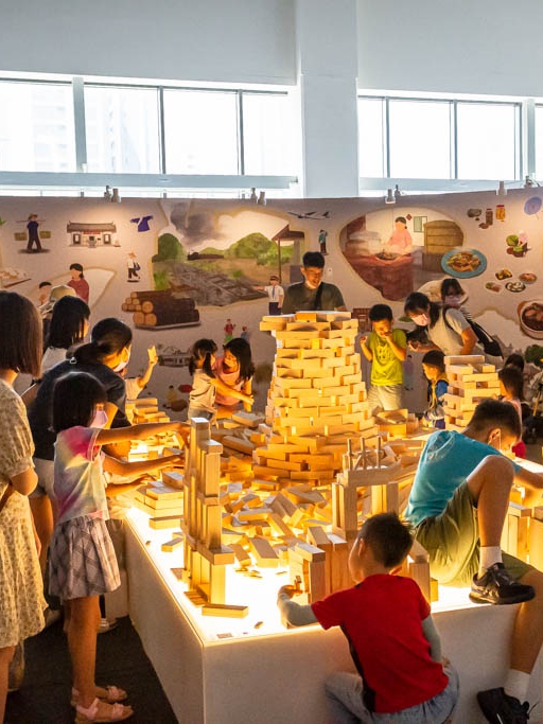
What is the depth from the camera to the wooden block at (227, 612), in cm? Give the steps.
Edges: (201, 609), (248, 612)
Real size parallel to the image plane ~ 18.6 cm
Apparent size = sqrt((248 - 201)**2 + (612 - 609)**2) = 47 px
Focal length ~ 910 px
Depth = focal length * real size / apparent size = 910 * 18.6 / 47 = 360.1 cm
